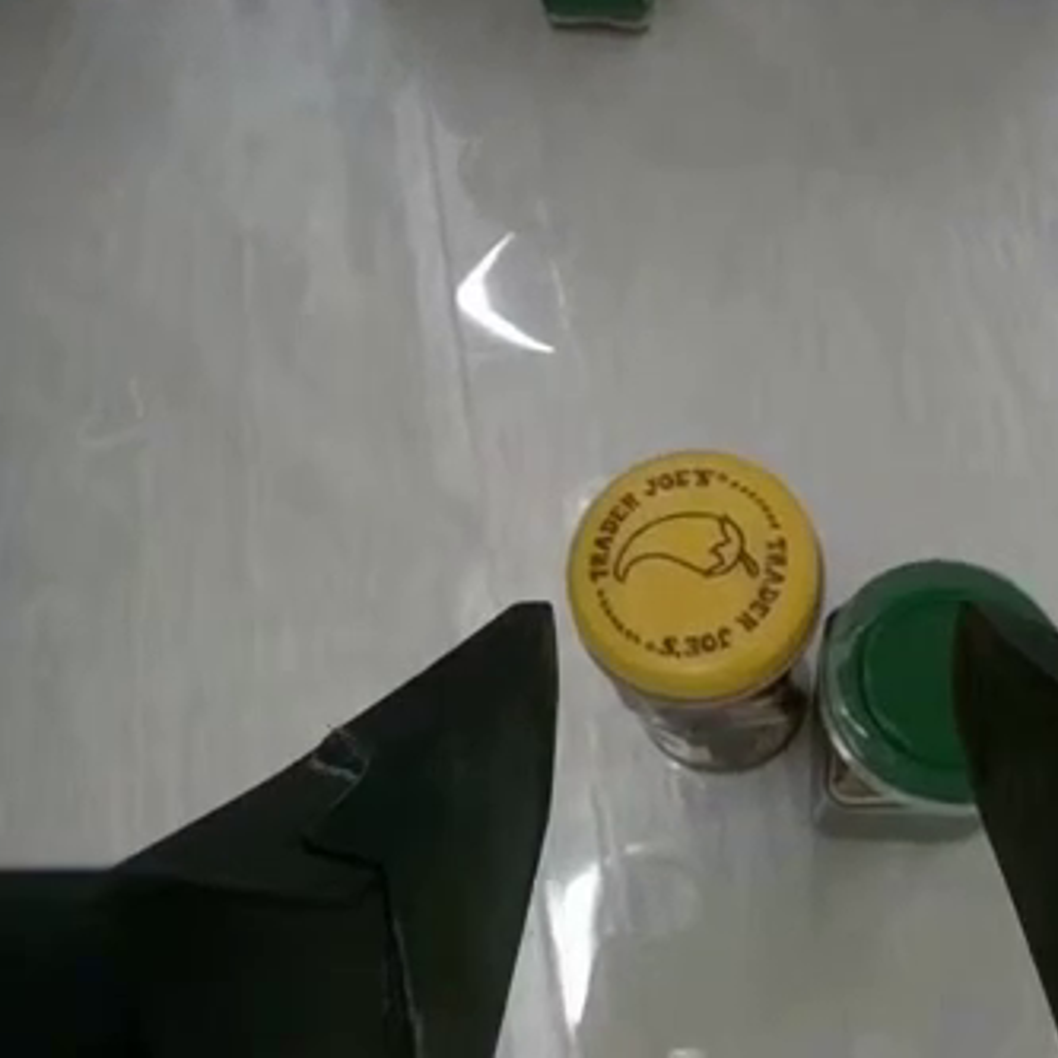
I'd like to know the width of the yellow lid.
(1) 0.083 metres
(2) 0.016 metres
(3) 0.048 metres
(4) 0.028 metres
3
